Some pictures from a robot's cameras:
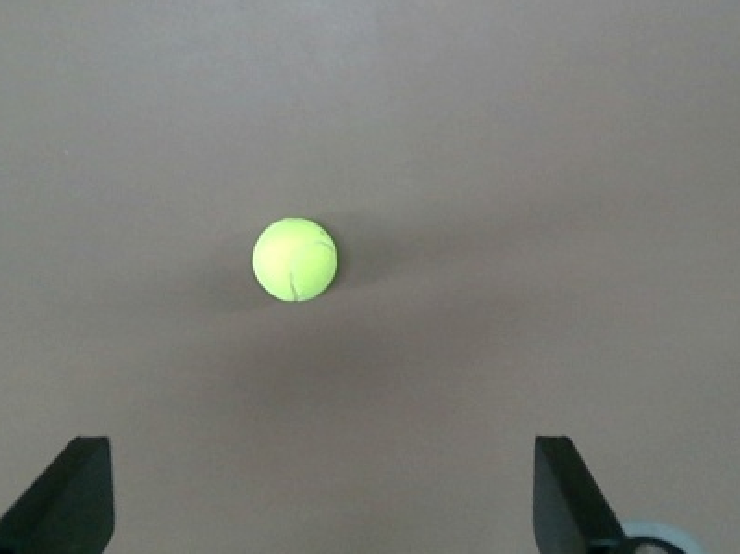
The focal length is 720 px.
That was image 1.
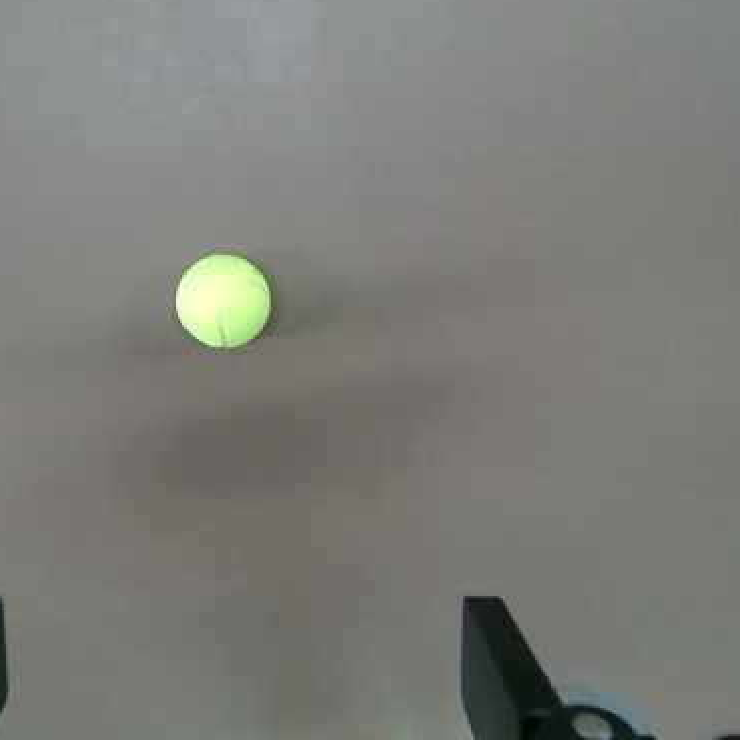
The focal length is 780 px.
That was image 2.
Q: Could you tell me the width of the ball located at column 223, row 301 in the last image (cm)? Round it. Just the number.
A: 7
